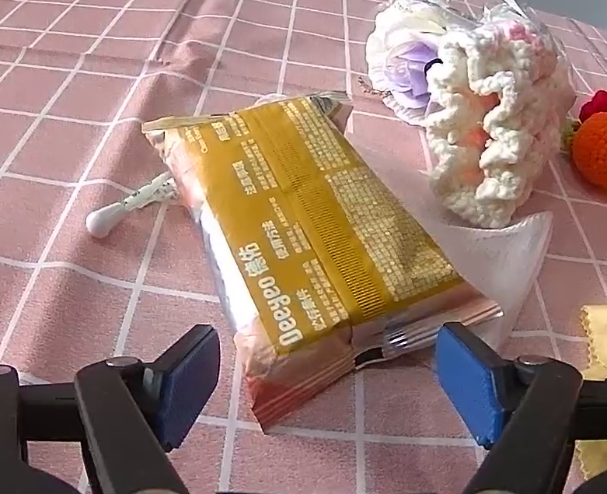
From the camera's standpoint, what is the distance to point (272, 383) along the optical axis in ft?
0.539

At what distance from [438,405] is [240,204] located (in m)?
0.093

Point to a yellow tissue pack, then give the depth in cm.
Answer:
(326, 239), 18.5 cm

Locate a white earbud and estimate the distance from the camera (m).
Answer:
[127, 208], 0.213 m

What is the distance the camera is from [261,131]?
8.17 inches

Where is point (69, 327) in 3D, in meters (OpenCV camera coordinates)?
(-0.076, 0.027, 0.176)

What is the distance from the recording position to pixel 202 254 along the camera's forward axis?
212 millimetres

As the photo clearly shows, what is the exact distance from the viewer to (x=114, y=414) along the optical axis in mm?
82

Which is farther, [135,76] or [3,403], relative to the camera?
[135,76]

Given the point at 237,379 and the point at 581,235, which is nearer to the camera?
the point at 237,379

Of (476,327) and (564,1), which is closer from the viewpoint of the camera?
(476,327)

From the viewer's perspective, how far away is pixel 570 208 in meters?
0.270

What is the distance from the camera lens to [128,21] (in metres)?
0.340

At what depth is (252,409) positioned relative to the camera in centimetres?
16.3

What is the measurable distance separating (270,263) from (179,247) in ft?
0.160

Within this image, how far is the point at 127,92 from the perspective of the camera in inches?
11.02

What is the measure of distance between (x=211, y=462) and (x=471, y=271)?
0.118m

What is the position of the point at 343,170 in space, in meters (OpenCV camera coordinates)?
(0.014, -0.026, 0.200)

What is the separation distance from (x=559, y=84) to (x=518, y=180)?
106 millimetres
